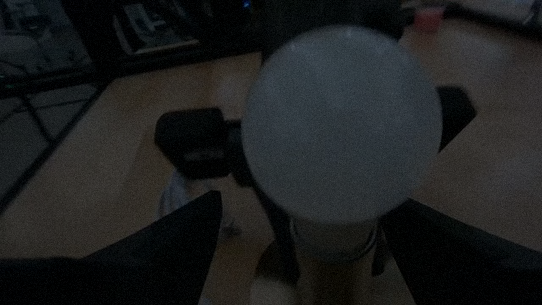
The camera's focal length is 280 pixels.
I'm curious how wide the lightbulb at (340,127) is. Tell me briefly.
About 52mm across.
